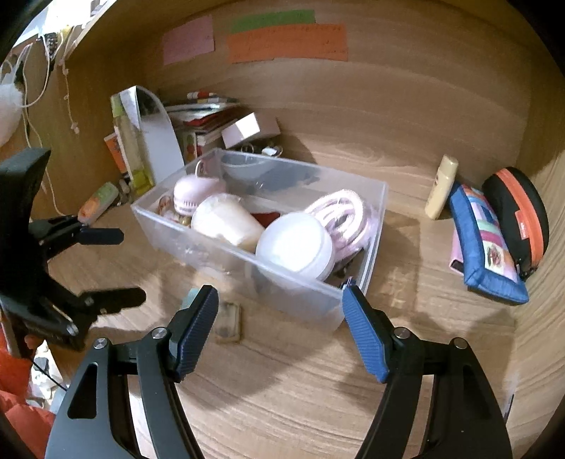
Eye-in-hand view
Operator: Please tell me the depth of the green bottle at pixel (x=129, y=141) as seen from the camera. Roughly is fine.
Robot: about 32 cm
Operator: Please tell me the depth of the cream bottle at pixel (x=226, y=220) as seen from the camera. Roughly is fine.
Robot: about 20 cm
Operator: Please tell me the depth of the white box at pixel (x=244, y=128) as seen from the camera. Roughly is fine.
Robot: about 31 cm
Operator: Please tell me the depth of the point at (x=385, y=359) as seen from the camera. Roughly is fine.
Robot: about 6 cm
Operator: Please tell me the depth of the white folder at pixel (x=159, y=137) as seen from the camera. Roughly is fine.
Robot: about 31 cm
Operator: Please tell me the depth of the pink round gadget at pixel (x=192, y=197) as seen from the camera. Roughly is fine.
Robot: about 21 cm
